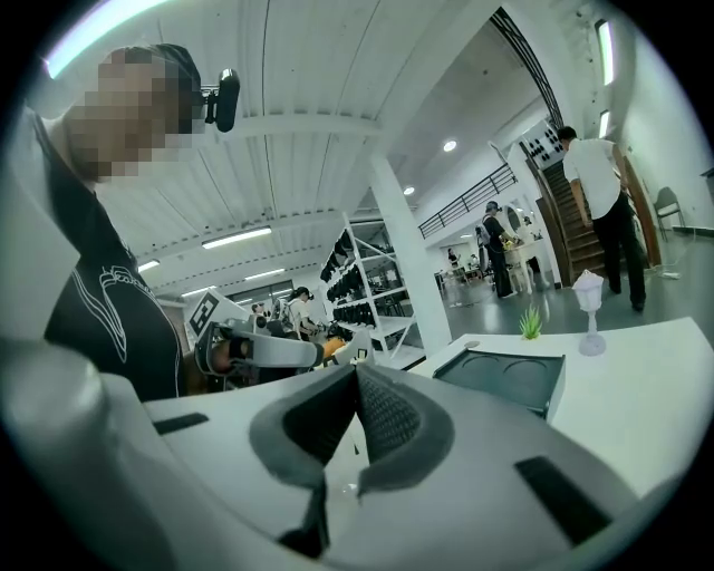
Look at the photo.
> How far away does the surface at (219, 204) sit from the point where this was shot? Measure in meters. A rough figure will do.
roughly 1.92 meters
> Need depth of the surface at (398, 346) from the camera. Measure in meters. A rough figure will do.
roughly 1.66 meters
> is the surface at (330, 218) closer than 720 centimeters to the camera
yes
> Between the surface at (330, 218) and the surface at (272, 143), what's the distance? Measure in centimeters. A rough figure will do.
roughly 181 centimeters
